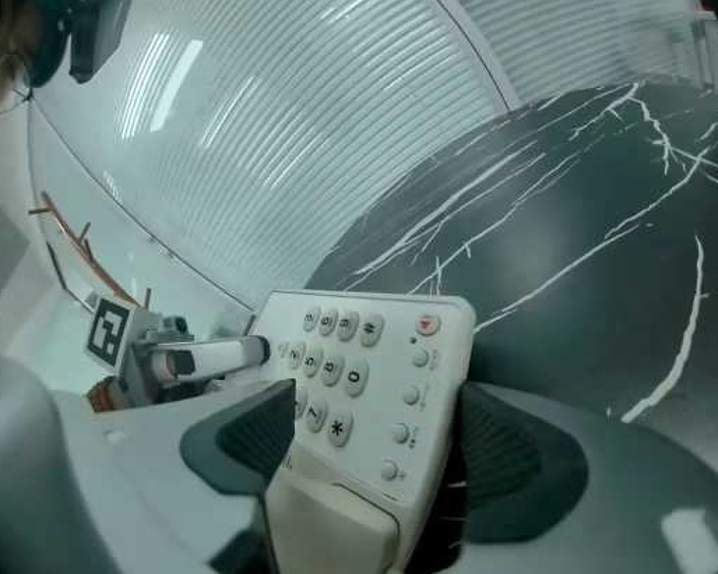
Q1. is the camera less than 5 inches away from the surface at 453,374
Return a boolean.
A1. True

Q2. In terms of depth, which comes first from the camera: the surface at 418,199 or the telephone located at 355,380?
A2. The telephone located at 355,380

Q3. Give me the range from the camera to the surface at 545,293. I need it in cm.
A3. 10 centimetres

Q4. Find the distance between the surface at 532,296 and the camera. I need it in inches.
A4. 4 inches

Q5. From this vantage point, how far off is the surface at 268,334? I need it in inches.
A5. 6 inches

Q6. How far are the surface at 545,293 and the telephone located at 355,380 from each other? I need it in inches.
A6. 5 inches

